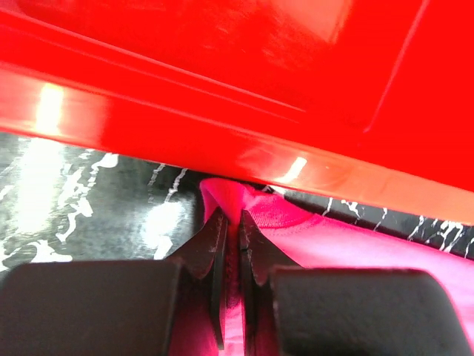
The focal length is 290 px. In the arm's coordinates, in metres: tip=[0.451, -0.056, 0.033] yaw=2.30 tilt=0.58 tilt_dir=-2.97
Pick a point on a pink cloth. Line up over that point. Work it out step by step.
Pink cloth: pixel (315, 240)
Going straight down, the gripper lands at: (234, 218)
Gap right in the picture ≈ 0.062 m
Gap up in the picture ≈ -0.035 m
Picture right, in the arm's axes = (cos(yaw), sin(yaw)) = (cos(2.30), sin(2.30)) = (-0.666, 0.746)
Picture up, in the arm's axes = (-sin(yaw), cos(yaw)) = (-0.746, -0.666)
Move = gap right × picture right + gap up × picture up = 0.062 × (-0.666, 0.746) + (-0.035) × (-0.746, -0.666) = (-0.015, 0.070) m
Target = tip + move = (0.451, -0.056) + (-0.015, 0.070) = (0.436, 0.014) m
Distance to move = √((-0.015)² + 0.070²) = 0.072 m
Already lined up (within 0.02 m)? 0.072 ≥ 0.02, so no
